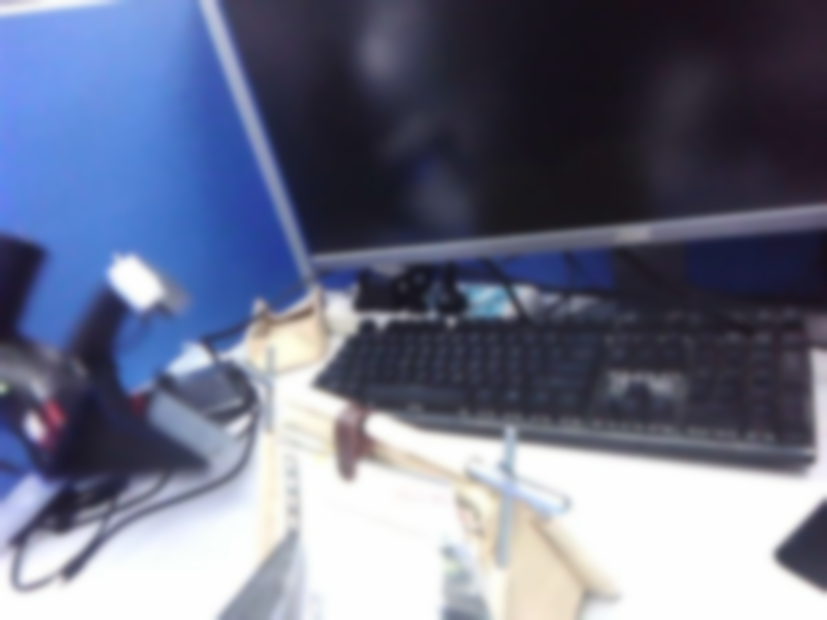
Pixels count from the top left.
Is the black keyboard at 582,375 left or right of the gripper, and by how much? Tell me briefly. Around 134 mm right.
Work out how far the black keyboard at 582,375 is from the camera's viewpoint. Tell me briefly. Around 479 mm.
